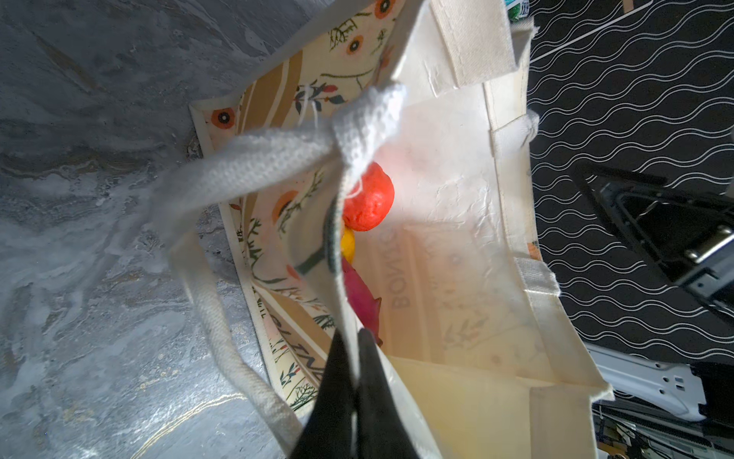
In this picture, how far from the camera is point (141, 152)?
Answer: 26.1 centimetres
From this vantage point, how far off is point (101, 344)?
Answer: 21.9 centimetres
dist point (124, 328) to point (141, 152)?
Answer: 15.9 centimetres
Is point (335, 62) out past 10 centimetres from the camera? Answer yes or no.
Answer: yes
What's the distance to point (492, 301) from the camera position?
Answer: 27.3 centimetres
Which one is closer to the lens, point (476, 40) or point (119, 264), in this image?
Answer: point (476, 40)
